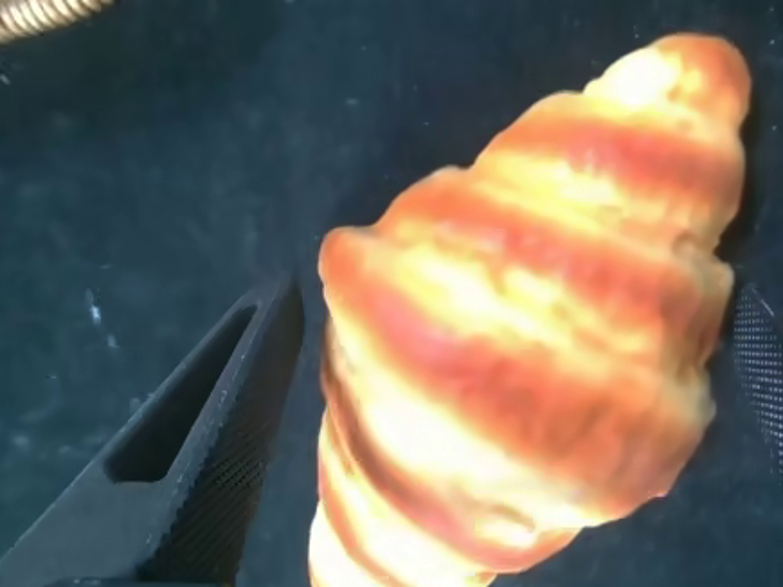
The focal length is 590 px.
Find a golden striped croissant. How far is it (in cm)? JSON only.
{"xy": [530, 290], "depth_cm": 9.4}
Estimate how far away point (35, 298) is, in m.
0.160
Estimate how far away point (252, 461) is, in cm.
10.1
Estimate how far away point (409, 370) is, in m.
0.096
